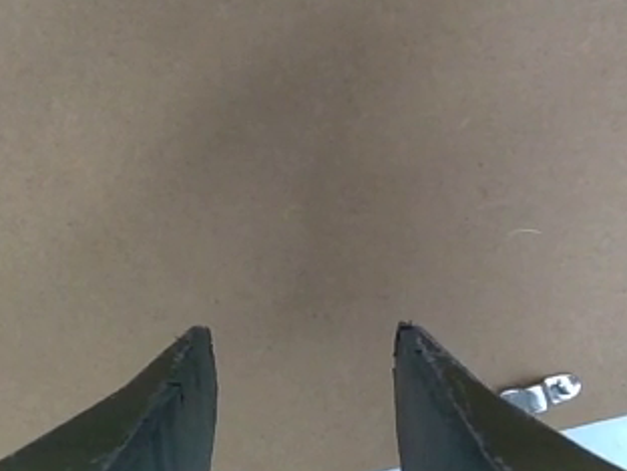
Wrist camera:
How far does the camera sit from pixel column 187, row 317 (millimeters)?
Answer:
227 millimeters
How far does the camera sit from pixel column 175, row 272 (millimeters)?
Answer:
224 millimeters
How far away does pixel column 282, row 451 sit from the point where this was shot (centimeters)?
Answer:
23.4 centimeters
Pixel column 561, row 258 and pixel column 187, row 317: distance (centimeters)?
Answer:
10.5 centimeters
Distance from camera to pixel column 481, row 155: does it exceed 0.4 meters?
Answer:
no
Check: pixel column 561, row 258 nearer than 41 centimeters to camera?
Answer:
yes
